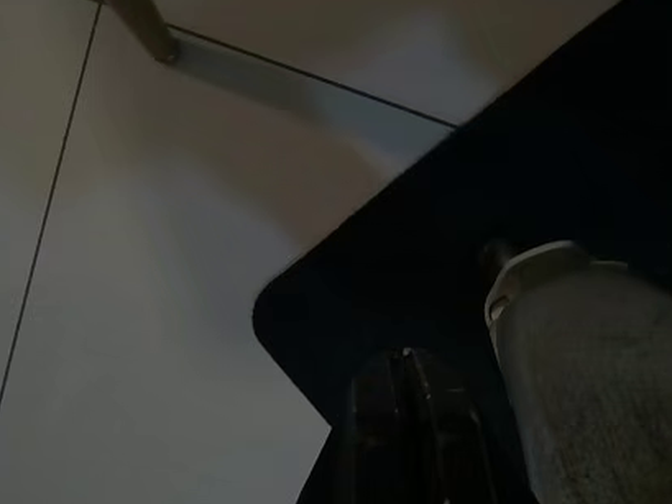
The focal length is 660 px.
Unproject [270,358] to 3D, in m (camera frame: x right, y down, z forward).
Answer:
(-0.060, 0.099, 0.604)

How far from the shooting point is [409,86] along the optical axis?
57.0 cm

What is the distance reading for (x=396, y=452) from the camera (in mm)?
74

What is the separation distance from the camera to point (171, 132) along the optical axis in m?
0.589

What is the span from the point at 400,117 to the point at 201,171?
0.592ft

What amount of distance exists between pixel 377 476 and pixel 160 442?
599 mm

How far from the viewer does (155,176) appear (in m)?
0.595

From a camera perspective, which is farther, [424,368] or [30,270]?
[30,270]

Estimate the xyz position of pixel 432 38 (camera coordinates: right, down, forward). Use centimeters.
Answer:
(8.2, -18.0, 56.5)

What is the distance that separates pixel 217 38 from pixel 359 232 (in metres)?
0.205

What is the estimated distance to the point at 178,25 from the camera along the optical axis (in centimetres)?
57.9

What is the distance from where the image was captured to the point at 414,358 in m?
0.092

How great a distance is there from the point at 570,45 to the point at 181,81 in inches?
13.19

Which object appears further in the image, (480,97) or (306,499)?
(480,97)

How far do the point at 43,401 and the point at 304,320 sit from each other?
0.882ft

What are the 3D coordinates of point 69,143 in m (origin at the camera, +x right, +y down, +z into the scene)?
(-0.238, -0.097, 0.601)

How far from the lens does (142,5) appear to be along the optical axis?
46.9 cm

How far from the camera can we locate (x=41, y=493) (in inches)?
25.19

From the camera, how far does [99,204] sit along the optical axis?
605 mm

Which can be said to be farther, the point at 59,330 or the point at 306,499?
the point at 59,330

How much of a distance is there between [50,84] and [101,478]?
371 millimetres
